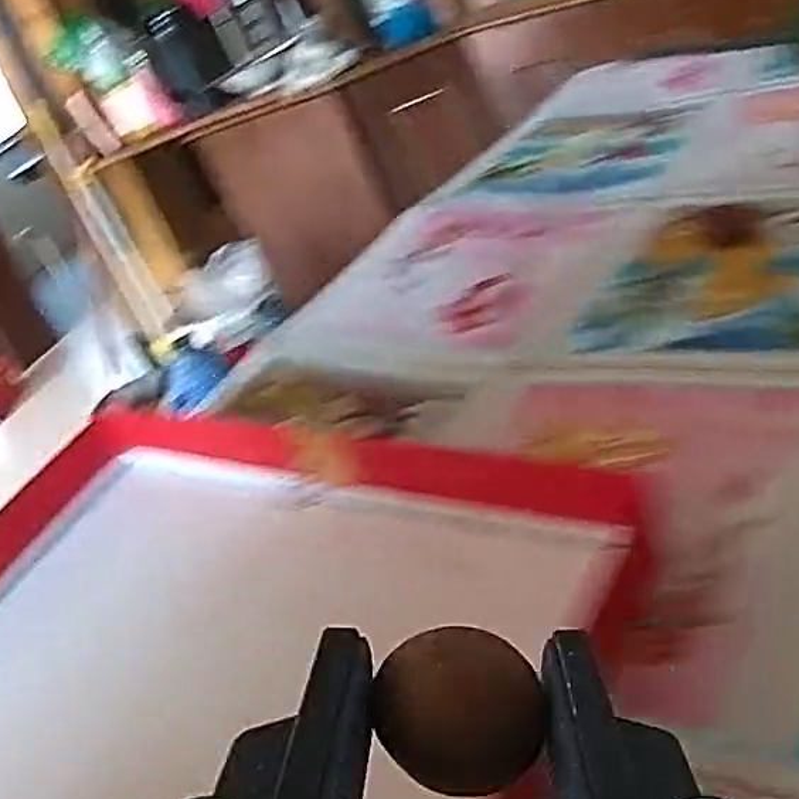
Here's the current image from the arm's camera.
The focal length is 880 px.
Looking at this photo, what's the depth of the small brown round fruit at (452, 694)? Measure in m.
0.108 m.

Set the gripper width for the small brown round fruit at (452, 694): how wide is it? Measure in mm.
22 mm.

